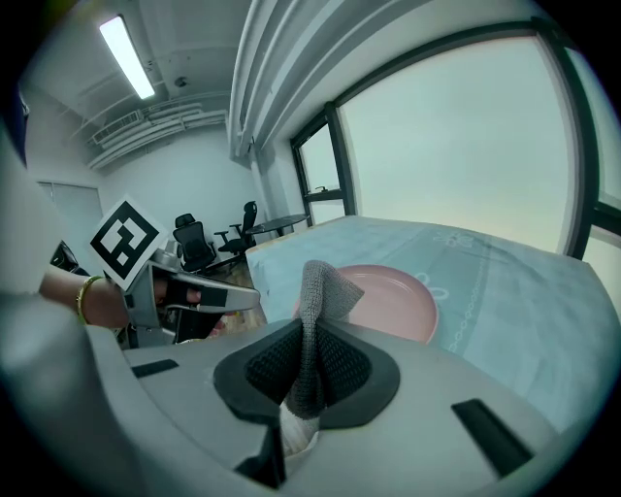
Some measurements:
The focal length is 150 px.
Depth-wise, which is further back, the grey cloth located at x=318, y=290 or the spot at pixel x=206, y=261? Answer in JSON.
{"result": "spot at pixel x=206, y=261"}

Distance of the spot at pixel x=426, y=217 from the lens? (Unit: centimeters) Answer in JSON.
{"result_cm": 82.6}

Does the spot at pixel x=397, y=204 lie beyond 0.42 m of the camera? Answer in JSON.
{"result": true}

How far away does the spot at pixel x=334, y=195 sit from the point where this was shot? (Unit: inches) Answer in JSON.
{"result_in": 63.4}

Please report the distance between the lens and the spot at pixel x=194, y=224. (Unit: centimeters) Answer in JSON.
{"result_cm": 198.0}

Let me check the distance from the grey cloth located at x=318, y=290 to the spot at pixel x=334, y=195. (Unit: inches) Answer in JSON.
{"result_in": 64.6}

